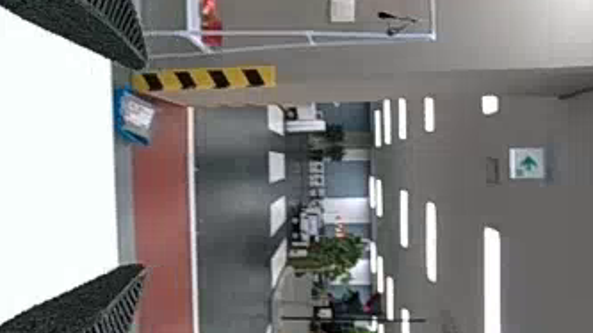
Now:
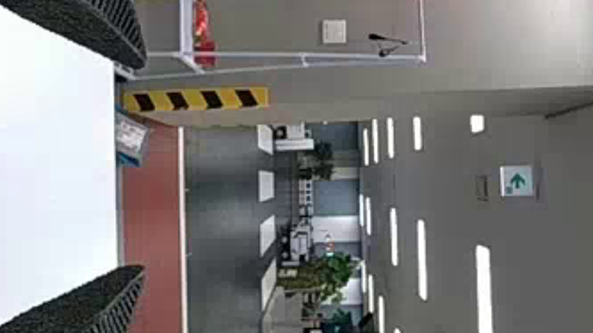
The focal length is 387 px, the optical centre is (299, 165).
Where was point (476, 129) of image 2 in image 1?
[489, 110]
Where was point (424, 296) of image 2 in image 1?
[433, 278]
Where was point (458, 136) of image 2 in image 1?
[470, 117]
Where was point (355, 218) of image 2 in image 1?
[365, 200]
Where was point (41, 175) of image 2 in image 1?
[34, 148]
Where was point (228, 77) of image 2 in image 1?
[236, 56]
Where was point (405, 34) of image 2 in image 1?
[415, 12]
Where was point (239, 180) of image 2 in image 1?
[249, 160]
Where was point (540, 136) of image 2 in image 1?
[554, 118]
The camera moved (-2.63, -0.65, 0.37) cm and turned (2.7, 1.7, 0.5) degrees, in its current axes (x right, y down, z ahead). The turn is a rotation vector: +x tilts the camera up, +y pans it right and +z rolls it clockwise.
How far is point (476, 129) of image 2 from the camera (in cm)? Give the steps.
Same point in image 1: (489, 110)
Lens distortion: small
Corrected for the turn = (489, 110) rotated by (-2.7, -1.7, -0.5) degrees = (474, 128)
Disparity in x = 474 - 476 = -2 px, too small to triangulate
Depth by eye ≈ 396.5 cm
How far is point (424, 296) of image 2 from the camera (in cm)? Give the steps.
Same point in image 1: (433, 278)
Lens distortion: small
Corrected for the turn = (433, 278) rotated by (-2.7, -1.7, -0.5) degrees = (423, 296)
Disparity in x = 423 - 424 = -1 px, too small to triangulate
Depth by eye ≈ 616.8 cm
